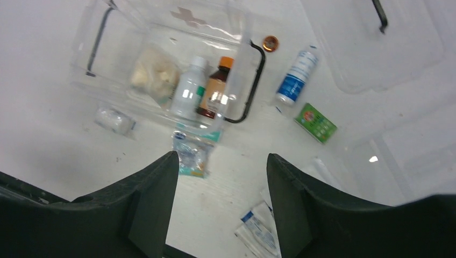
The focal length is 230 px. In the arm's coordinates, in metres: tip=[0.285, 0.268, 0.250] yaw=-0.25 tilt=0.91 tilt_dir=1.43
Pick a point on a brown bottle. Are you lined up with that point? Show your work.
Brown bottle: at (209, 105)
Where the gripper would land, going straight down: (244, 144)
Gap right in the image ≈ -0.049 m
Gap up in the image ≈ 0.061 m
Image right, in the arm's axes = (cos(yaw), sin(yaw)) = (cos(-0.25), sin(-0.25)) = (0.969, -0.247)
Image up, in the arm's axes = (-sin(yaw), cos(yaw)) = (0.247, 0.969)
Move = gap right × image right + gap up × image up = -0.049 × (0.969, -0.247) + 0.061 × (0.247, 0.969) = (-0.032, 0.071) m
Target = tip + move = (0.285, 0.268) + (-0.032, 0.071) = (0.253, 0.339) m
Distance to move = √((-0.032)² + 0.071²) = 0.078 m
Lined up (within 0.02 m)? 0.078 ≥ 0.02, so no
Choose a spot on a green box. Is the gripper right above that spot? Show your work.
Green box: at (320, 127)
Where the gripper would land, going straight down: (244, 144)
Gap right in the image ≈ 0.118 m
Gap up in the image ≈ 0.026 m
Image right, in the arm's axes = (cos(yaw), sin(yaw)) = (cos(-0.25), sin(-0.25)) = (0.969, -0.247)
Image up, in the arm's axes = (-sin(yaw), cos(yaw)) = (0.247, 0.969)
Move = gap right × image right + gap up × image up = 0.118 × (0.969, -0.247) + 0.026 × (0.247, 0.969) = (0.121, -0.004) m
Target = tip + move = (0.285, 0.268) + (0.121, -0.004) = (0.406, 0.264) m
Distance to move = √(0.121² + (-0.004)²) = 0.121 m
Lined up (within 0.02 m)? 0.121 ≥ 0.02, so no
